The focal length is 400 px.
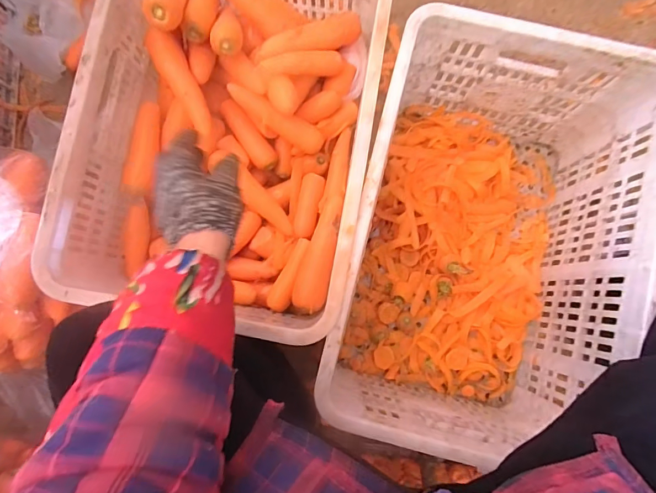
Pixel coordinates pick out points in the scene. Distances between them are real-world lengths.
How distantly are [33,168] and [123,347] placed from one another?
16.42 inches

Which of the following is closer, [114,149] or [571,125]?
[114,149]

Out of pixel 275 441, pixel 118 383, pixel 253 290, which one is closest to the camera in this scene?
pixel 118 383

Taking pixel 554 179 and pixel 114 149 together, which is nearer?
pixel 114 149

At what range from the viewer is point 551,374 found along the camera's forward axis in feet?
1.99

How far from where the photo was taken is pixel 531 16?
2.571 ft

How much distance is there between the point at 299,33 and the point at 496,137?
391 mm

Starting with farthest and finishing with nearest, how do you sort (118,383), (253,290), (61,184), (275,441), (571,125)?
1. (571,125)
2. (253,290)
3. (61,184)
4. (275,441)
5. (118,383)

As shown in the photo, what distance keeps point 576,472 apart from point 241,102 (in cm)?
58.3

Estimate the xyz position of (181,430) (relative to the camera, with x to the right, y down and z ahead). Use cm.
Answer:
(-9.2, 11.6, 25.3)

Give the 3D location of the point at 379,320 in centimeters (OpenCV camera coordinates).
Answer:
(9.0, 13.0, 70.7)

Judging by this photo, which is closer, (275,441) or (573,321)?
(275,441)

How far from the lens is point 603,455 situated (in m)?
0.33

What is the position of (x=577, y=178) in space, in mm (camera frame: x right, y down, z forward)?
(415, -114, 670)

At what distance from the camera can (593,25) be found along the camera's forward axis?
2.564 feet

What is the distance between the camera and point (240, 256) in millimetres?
629

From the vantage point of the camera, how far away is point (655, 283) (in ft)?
1.50

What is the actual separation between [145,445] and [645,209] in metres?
0.58

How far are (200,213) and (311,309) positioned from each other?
26.0cm

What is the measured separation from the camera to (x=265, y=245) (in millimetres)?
615

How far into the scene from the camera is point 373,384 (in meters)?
0.64

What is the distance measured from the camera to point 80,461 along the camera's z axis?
22.7 cm

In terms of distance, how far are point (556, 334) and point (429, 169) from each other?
0.33 m
